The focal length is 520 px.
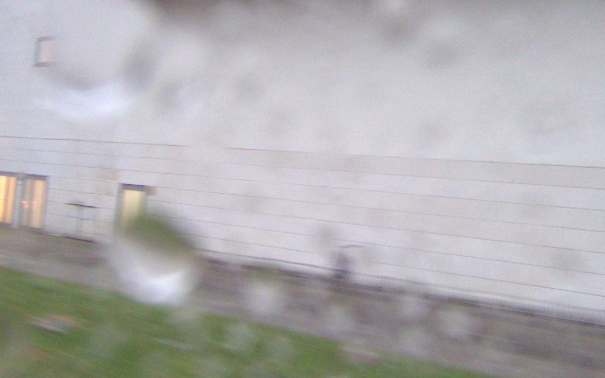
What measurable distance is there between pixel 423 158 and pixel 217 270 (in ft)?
20.9

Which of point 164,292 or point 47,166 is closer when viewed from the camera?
point 164,292

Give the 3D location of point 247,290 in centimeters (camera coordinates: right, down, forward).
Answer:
(-117, 211, 1114)

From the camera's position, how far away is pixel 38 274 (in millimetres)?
8954

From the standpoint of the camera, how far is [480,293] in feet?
40.3

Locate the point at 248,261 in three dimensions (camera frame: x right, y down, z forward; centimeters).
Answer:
(-157, 208, 1540)

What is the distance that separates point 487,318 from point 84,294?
7470 millimetres

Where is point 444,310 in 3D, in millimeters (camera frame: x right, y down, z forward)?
(3088, 2547, 10929)

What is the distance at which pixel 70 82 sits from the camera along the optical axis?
68.7ft

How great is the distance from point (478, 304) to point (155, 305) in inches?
307

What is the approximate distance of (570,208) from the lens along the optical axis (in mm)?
11554

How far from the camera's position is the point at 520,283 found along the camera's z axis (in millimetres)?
11867

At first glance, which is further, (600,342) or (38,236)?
(38,236)

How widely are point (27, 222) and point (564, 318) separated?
64.5ft

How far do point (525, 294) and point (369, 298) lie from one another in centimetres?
371

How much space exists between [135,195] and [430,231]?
1064cm

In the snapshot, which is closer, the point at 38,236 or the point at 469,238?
the point at 469,238

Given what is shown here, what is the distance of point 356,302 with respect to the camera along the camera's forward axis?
1100 centimetres

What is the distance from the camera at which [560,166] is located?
11.8 meters

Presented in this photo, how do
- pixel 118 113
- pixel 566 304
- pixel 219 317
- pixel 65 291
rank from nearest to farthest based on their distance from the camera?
pixel 219 317
pixel 65 291
pixel 566 304
pixel 118 113

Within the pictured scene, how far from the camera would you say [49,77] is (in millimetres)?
21503

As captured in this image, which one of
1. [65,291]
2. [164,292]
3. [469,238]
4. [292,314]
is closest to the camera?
[65,291]

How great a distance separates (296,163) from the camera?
50.5 ft
